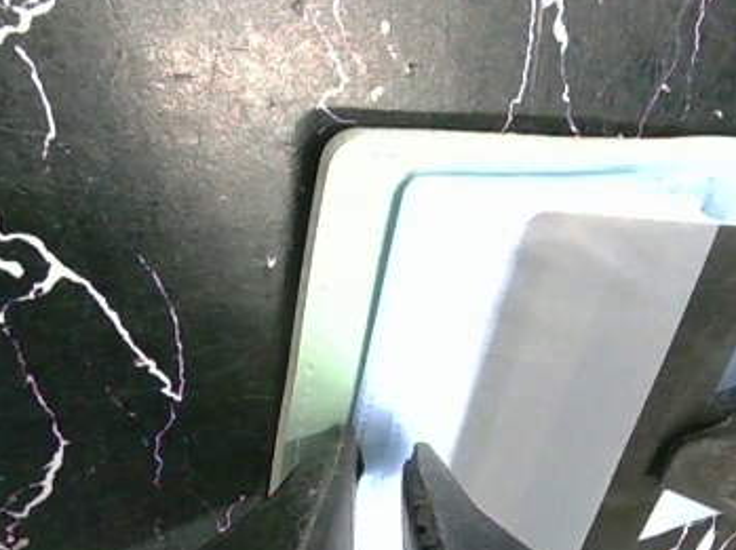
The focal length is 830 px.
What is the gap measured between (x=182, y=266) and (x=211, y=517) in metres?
0.05

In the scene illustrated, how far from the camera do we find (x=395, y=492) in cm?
15.6

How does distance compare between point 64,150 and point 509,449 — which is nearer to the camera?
point 64,150

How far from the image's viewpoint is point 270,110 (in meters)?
0.12

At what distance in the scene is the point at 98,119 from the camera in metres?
0.11

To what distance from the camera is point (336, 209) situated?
4.87 inches

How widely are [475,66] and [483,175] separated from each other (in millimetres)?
17

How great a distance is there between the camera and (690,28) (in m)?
0.15

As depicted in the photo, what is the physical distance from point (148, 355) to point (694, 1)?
0.11 metres

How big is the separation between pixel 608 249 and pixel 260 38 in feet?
0.24

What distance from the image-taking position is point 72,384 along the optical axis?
12.1 cm

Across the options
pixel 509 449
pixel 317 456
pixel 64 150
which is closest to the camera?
pixel 64 150

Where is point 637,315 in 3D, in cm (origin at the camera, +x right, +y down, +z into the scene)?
(5.2, 0.8, 15.7)

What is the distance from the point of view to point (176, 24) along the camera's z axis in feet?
0.35

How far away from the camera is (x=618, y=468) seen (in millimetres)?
175

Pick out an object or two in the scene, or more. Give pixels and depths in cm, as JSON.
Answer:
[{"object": "card", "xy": [612, 369], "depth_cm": 16.0}, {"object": "table", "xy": [45, 93], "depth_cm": 10.3}]

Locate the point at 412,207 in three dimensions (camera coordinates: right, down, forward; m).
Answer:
(0.007, -0.010, 0.128)
